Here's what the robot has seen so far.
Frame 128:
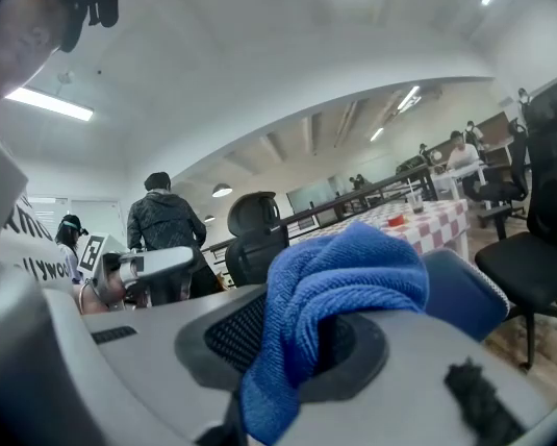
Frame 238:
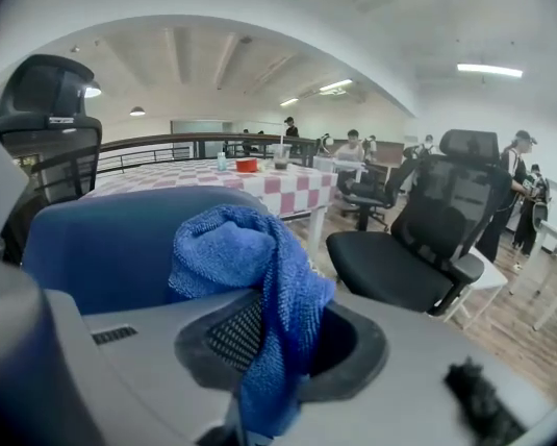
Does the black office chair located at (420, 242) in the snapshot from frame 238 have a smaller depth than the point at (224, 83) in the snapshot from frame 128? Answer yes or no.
yes

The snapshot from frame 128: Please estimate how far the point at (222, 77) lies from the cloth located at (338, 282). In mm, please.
roughly 2843 millimeters

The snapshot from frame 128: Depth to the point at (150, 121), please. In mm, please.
roughly 1980 millimeters

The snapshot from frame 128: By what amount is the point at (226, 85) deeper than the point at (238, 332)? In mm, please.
roughly 1646 millimeters

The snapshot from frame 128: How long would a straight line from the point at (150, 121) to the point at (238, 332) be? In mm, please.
roughly 3438 millimeters

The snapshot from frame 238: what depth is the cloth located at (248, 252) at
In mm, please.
roughly 101 millimeters

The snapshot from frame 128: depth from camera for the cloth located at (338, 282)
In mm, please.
roughly 85 millimeters

